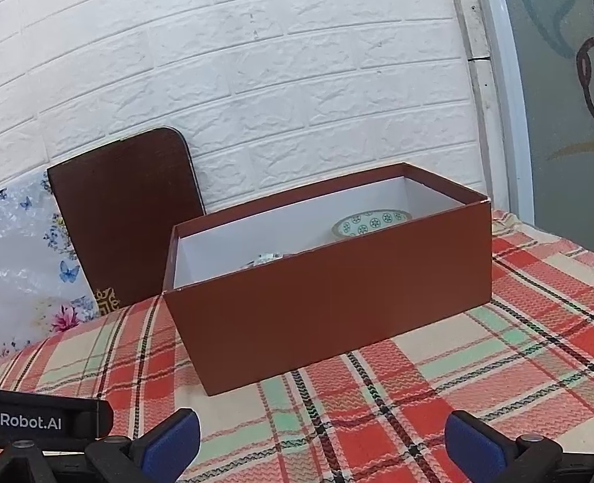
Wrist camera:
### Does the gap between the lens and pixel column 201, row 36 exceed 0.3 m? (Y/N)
Y

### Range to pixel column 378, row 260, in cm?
32.7

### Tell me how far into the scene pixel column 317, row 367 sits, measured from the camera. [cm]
34.5

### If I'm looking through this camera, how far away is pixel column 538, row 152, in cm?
67.9

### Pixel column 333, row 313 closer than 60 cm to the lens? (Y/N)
Y

